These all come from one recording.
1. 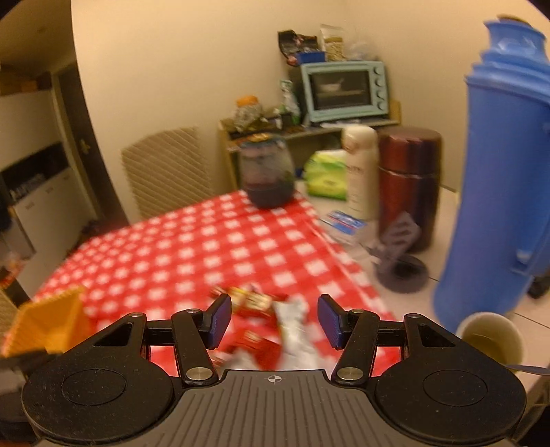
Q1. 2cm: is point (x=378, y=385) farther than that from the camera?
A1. yes

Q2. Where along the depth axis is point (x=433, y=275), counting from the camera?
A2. ~35.4cm

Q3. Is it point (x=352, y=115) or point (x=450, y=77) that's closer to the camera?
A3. point (x=450, y=77)

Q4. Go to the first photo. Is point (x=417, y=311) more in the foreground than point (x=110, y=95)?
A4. yes

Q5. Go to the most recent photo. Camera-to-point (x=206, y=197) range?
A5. ~129.6cm

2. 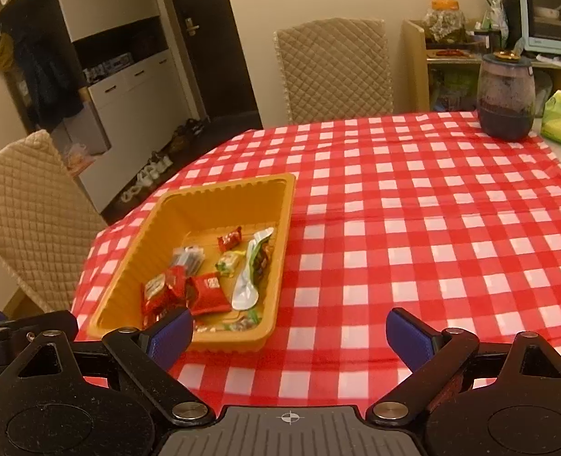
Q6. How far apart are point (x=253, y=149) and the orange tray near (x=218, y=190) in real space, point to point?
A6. ~27.3cm

